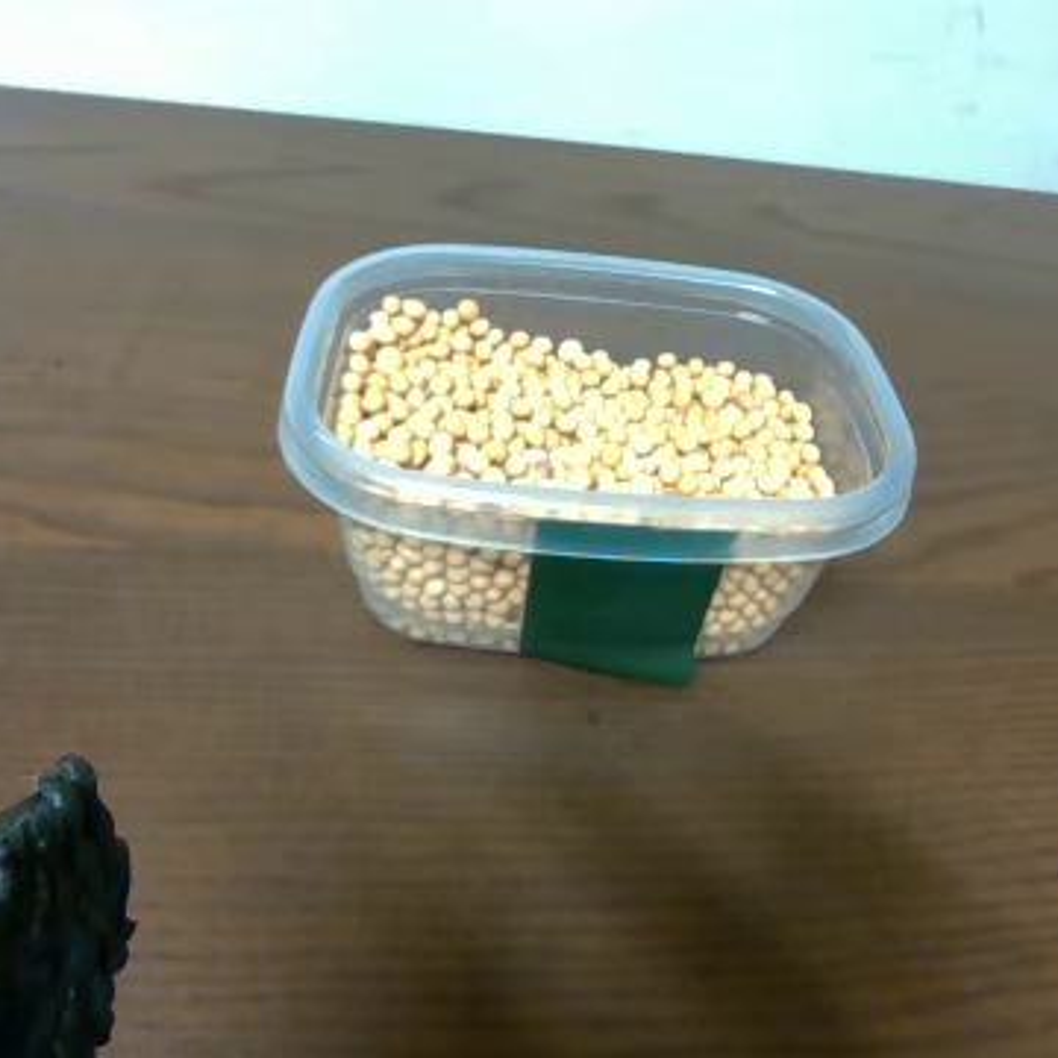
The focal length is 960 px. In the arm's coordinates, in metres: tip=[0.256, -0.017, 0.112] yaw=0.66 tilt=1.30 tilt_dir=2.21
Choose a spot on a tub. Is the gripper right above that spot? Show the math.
Tub: pixel (603, 589)
Going straight down, the gripper lands: below the image
Error right in the image ≈ 0.013 m
Error up in the image ≈ 0.119 m
Image right, in the arm's axes = (cos(yaw), sin(yaw)) = (cos(0.66), sin(0.66)) = (0.790, 0.613)
Image up, in the arm's axes = (-sin(yaw), cos(yaw)) = (-0.613, 0.790)
Move = error right · image right + error up · image up = 0.013 · (0.790, 0.613) + 0.119 · (-0.613, 0.790) = (-0.063, 0.102) m
Goal = tip + move = (0.256, -0.017) + (-0.063, 0.102) = (0.193, 0.085) m
Distance to move = √((-0.063)² + 0.102²) = 0.120 m
Lined up (within 0.02 m)? 0.120 ≥ 0.02, so no
